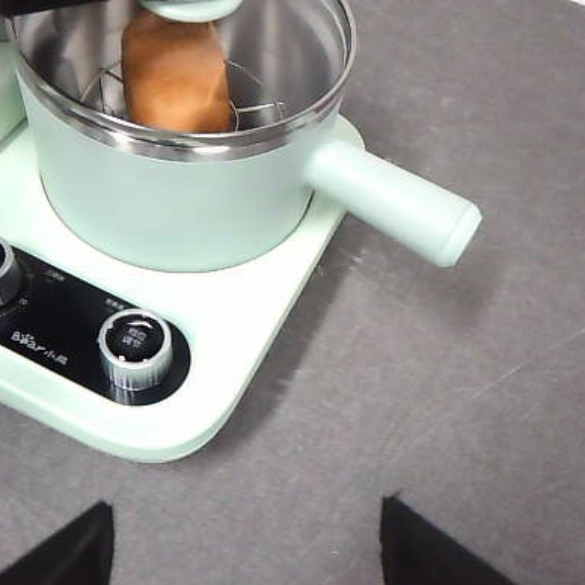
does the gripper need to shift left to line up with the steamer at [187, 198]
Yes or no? Yes.
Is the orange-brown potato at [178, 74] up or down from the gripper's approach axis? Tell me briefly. Shift up.
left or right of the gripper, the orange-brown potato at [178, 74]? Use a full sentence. From the hand's current position, the orange-brown potato at [178, 74] is to the left.
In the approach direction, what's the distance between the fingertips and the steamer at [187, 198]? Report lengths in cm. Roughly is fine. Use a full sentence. In the gripper's forward direction, the gap from the tips to the steamer at [187, 198] measures 21 cm.
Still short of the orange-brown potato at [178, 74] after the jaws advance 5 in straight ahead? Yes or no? Yes.
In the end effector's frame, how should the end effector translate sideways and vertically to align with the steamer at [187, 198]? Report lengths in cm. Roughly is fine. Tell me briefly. It's 3 cm to the left and 3 cm up.
